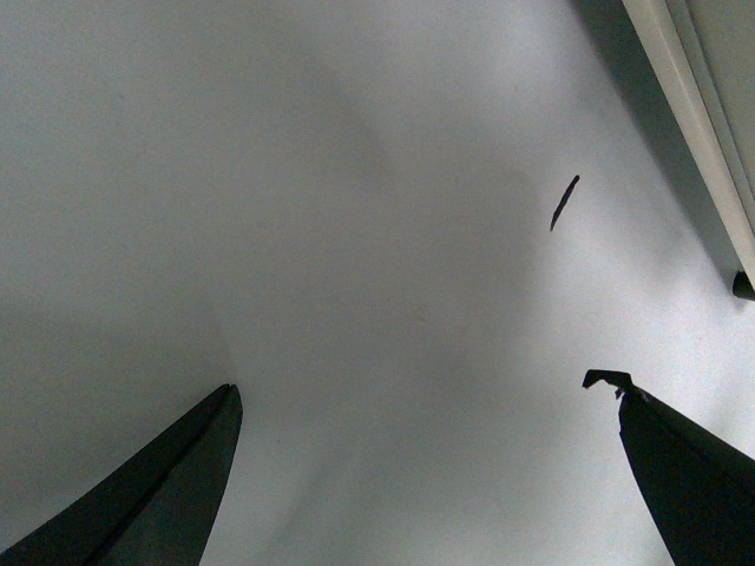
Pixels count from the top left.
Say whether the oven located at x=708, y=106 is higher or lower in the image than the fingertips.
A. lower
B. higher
B
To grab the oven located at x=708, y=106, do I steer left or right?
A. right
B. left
A
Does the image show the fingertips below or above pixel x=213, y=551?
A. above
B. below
A
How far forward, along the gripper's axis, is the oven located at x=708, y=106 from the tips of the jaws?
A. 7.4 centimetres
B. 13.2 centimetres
A
